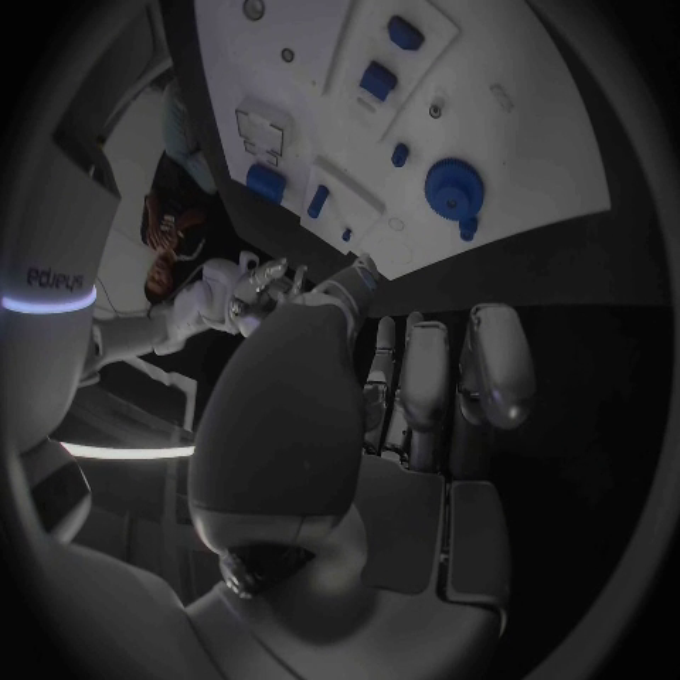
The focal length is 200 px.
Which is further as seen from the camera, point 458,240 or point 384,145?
point 458,240

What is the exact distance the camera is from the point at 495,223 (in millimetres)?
153

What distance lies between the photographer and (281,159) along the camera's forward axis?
21.5cm

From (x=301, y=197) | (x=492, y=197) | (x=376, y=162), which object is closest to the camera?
(x=492, y=197)

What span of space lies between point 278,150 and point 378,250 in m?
0.205

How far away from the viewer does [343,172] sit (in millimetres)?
202

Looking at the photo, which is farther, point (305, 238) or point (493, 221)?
point (305, 238)

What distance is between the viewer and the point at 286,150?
197 mm

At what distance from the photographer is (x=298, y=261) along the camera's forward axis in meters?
0.558

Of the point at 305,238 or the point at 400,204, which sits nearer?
the point at 400,204

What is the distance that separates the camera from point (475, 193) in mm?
132

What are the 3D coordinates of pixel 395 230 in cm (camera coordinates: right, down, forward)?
(7.7, -12.9, 25.5)

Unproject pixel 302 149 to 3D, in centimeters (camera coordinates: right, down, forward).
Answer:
(-5.1, -19.2, 19.2)

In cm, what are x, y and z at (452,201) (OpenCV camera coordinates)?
(10.7, -10.8, 15.0)

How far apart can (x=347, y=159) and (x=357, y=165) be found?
0.042 ft

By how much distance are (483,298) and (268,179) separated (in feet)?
1.258

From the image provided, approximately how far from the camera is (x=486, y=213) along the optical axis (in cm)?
15.1

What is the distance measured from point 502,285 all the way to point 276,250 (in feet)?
1.880

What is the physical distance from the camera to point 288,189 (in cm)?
27.2

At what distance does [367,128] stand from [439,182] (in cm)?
8.0

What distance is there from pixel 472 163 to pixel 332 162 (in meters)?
0.157

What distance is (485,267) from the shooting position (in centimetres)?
21.7

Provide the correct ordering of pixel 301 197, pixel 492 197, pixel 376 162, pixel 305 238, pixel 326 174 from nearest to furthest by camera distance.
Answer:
pixel 492 197, pixel 376 162, pixel 326 174, pixel 301 197, pixel 305 238
